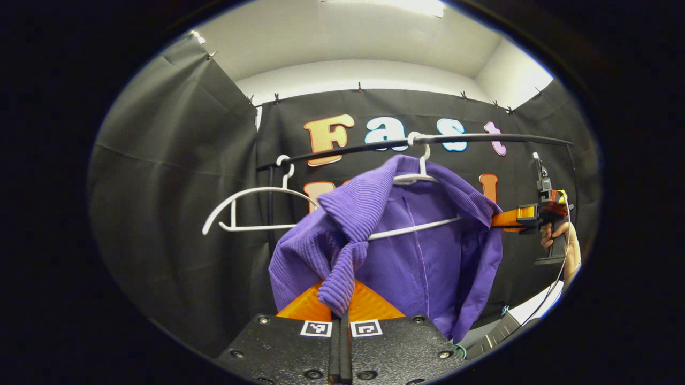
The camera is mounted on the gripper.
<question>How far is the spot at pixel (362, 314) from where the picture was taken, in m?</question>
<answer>0.074 m</answer>
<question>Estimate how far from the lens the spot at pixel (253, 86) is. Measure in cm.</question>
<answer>163.9 cm</answer>
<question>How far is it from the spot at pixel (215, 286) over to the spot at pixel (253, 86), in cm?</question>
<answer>249.9 cm</answer>
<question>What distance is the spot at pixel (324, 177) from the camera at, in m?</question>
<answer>0.803 m</answer>
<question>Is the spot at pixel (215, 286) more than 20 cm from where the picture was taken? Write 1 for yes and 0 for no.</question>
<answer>1</answer>
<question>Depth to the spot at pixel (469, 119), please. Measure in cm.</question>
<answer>75.1 cm</answer>
